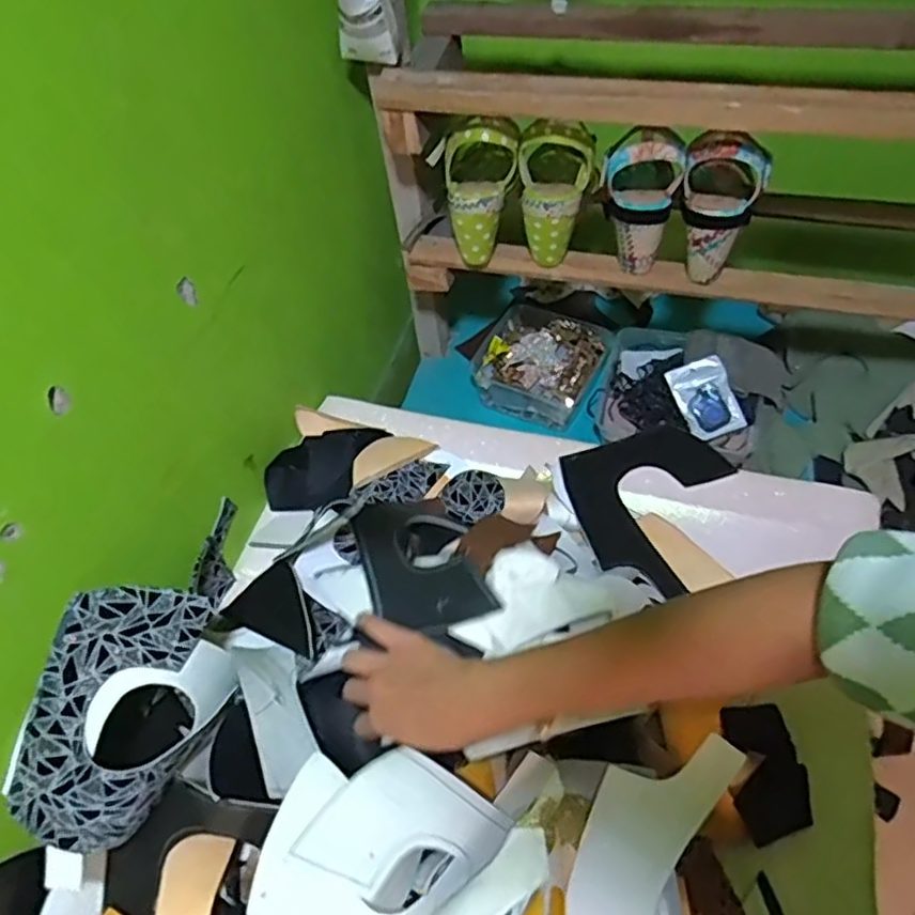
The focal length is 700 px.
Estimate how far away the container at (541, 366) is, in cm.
100.0
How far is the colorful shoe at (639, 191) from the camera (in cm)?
75.3
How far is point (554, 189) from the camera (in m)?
0.73
